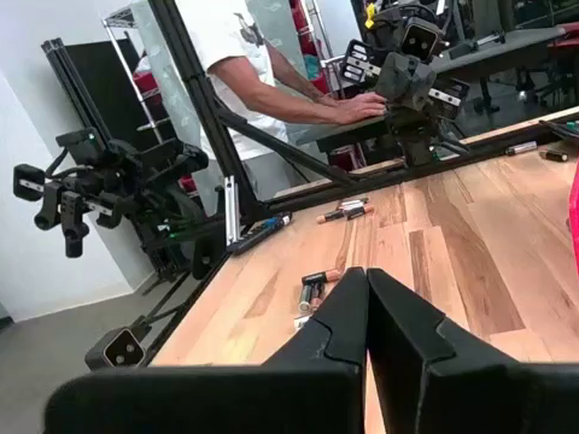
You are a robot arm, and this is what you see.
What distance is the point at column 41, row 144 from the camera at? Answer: 264 cm
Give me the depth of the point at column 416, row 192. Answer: 66 cm
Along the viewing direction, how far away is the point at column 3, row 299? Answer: 316 cm
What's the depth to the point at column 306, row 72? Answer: 229 cm
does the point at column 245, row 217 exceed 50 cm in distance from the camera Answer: Yes
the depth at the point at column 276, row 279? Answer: 56 cm
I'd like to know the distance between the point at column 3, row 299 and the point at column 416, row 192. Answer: 349 cm
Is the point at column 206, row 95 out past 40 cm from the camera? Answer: Yes
